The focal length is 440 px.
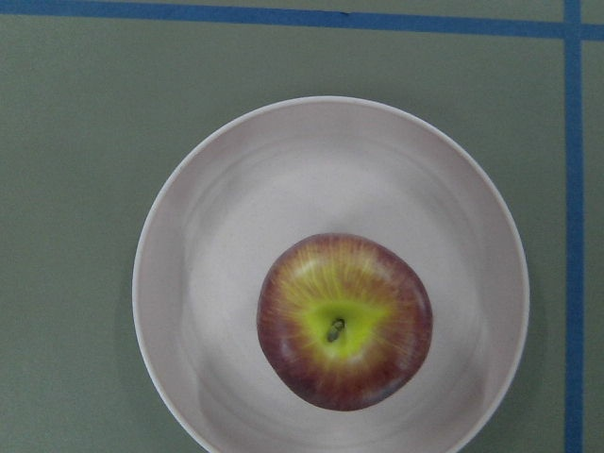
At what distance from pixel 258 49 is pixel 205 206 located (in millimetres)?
98

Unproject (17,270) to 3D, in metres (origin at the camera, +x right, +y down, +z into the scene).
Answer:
(-0.165, 0.024, 0.253)

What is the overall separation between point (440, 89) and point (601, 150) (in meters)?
0.099

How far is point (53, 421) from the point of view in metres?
0.247

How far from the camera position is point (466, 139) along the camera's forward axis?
253mm

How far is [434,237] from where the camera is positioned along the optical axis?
243mm

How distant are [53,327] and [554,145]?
0.306m

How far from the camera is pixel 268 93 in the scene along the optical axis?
256mm

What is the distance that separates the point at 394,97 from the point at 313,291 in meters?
0.137

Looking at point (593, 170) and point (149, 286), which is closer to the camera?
point (149, 286)

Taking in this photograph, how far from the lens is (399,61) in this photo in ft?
0.841

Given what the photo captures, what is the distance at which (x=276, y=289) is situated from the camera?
0.597ft

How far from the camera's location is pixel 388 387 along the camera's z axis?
0.575 feet

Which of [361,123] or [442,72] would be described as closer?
[361,123]

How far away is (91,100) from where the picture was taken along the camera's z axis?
25.8 centimetres

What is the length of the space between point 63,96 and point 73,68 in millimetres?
18

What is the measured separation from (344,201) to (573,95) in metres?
0.147

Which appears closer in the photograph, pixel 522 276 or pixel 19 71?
pixel 522 276

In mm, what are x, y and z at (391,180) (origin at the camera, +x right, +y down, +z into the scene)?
(50, -27, 246)

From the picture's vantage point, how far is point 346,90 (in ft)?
0.839

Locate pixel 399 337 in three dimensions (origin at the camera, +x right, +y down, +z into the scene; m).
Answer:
(0.039, 0.043, 0.173)
